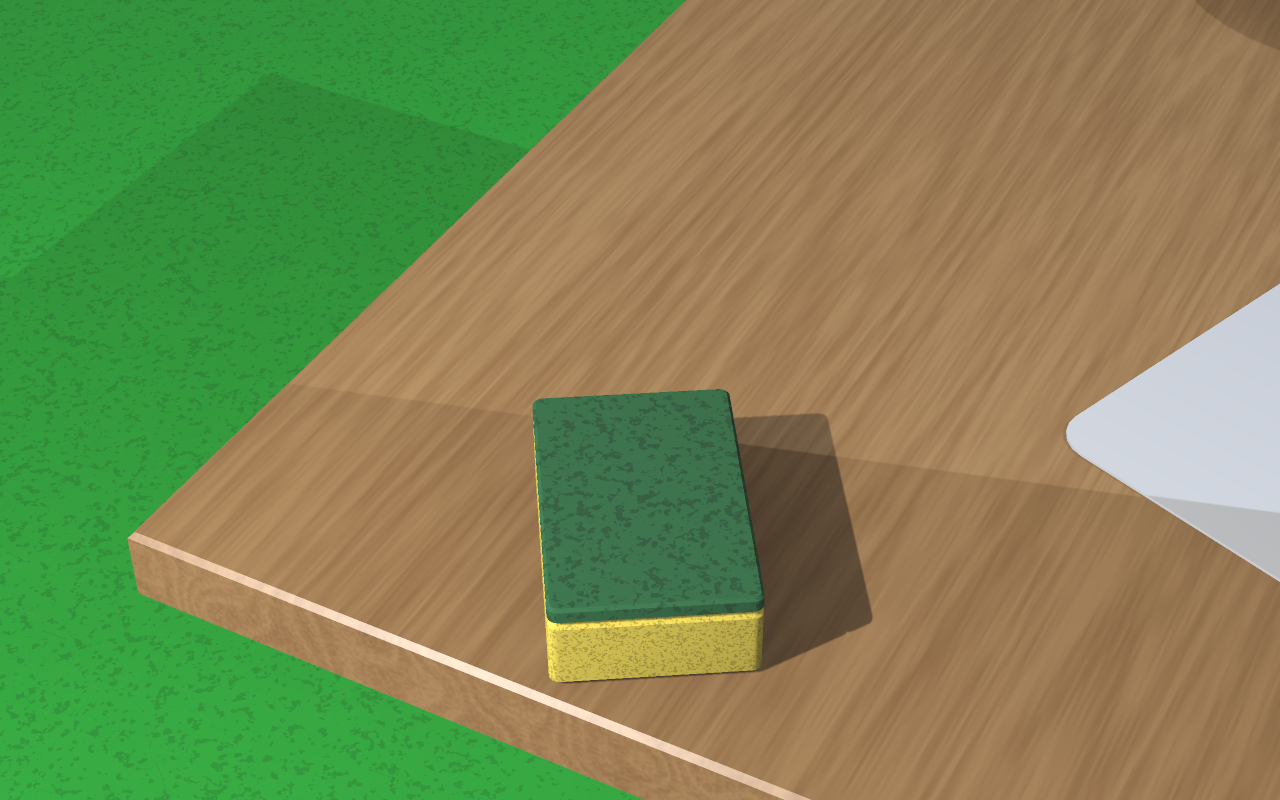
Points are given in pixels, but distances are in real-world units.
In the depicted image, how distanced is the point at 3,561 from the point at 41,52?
87.3 cm

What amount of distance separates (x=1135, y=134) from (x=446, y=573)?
36.9 cm

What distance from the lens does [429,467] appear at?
744 millimetres

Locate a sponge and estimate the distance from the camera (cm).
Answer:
(645,537), 67.0 cm

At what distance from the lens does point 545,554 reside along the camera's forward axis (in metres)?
0.665

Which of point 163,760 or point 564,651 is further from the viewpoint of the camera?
point 163,760

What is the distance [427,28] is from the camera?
8.600 feet

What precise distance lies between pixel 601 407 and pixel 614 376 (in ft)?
0.212

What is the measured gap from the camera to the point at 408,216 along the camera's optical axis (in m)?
2.319

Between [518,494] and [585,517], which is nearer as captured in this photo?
[585,517]

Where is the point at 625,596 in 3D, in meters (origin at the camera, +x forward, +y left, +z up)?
(0.651, 0.004, -0.058)

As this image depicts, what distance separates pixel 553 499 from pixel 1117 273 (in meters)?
0.263

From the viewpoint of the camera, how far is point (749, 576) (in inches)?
25.87

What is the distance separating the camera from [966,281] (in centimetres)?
82.5

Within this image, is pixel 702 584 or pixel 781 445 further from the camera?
pixel 781 445

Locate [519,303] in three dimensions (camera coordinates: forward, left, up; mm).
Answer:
(815, 44, 36)

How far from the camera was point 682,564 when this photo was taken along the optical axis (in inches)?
26.03

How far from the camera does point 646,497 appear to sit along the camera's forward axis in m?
0.684
